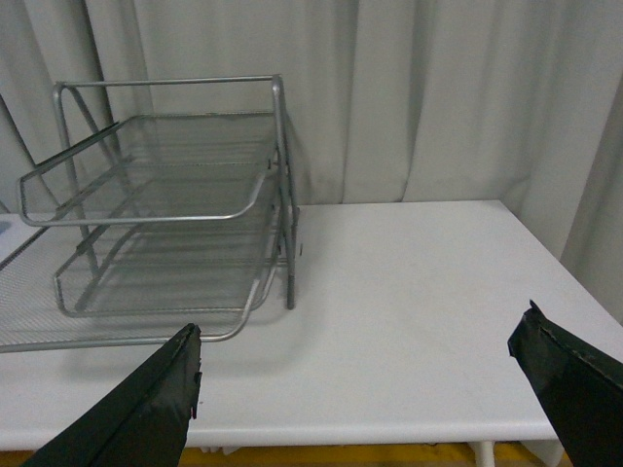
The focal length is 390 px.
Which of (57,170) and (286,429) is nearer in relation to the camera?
(286,429)

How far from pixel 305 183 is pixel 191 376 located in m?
0.655

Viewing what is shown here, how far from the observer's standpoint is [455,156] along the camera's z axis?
0.691 metres

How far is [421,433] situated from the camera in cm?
34.8

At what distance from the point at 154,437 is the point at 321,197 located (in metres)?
0.686

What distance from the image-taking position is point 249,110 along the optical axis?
0.639m

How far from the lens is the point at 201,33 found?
57.6 cm

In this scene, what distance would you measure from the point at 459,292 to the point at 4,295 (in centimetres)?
52.4

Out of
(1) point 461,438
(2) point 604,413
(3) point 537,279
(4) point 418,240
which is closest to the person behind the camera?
(2) point 604,413

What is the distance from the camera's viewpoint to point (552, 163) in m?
0.648

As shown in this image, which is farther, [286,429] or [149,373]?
[286,429]

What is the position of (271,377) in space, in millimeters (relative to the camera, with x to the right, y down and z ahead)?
(-43, 148, 412)

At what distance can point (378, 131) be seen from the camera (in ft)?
2.185

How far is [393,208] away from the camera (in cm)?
73.5

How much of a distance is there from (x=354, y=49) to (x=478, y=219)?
1.170ft

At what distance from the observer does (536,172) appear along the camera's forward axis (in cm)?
68.2

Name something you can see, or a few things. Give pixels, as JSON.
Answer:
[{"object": "rack", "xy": [155, 213]}]

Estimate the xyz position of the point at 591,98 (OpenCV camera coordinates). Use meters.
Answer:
(0.411, -0.205, 0.564)
